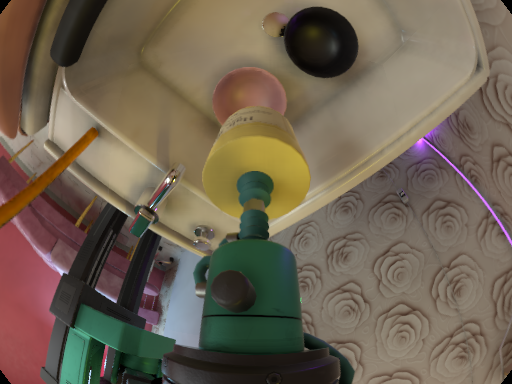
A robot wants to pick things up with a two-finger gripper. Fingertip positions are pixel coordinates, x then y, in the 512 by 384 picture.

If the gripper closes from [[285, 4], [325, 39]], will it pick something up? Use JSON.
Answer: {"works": true}

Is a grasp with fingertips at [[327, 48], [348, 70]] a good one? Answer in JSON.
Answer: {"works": true}

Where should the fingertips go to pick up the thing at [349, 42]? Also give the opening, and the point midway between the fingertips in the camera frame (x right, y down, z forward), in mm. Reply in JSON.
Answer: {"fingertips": [[321, 56], [343, 82]], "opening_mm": 59, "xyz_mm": [127, -201, 245]}

